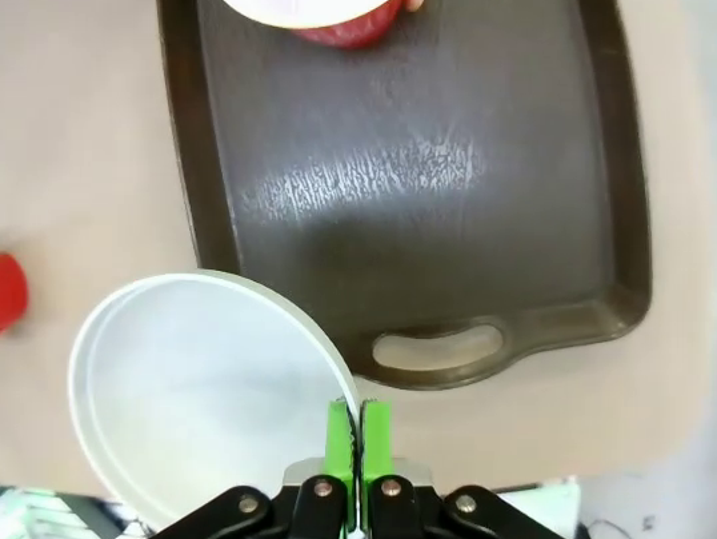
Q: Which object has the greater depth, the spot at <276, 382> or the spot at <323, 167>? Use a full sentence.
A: Seen from the camera, of the spot at <276, 382> and the spot at <323, 167> the further one is the spot at <323, 167>.
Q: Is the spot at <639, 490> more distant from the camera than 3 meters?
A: no
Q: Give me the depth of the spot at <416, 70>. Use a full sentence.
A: In camera coordinates, the spot at <416, 70> has a depth of 0.282 meters.
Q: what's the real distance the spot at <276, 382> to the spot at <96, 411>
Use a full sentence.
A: Measured in 3D, the distance from the spot at <276, 382> to the spot at <96, 411> is 0.082 meters.
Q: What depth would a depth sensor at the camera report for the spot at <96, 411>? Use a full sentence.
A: Looking through the camera, the spot at <96, 411> is about 0.177 meters away.
